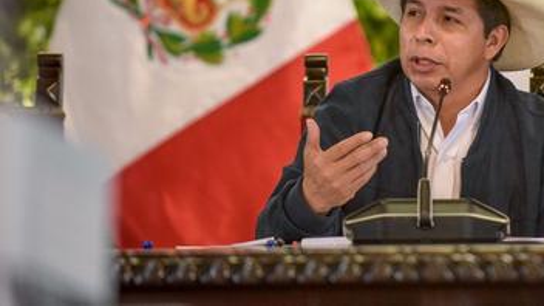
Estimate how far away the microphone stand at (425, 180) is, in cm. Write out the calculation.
Edge pixels: (441, 79), (423, 228)
Actual span ≈ 23.0 cm
Span in the image = √((441 - 423)² + (228 - 79)²) = 150 px
Focal length ≈ 5830 px
Depth = focal length × actual span / span in the image = 5830 × 23.0 / 150 = 893.9 cm
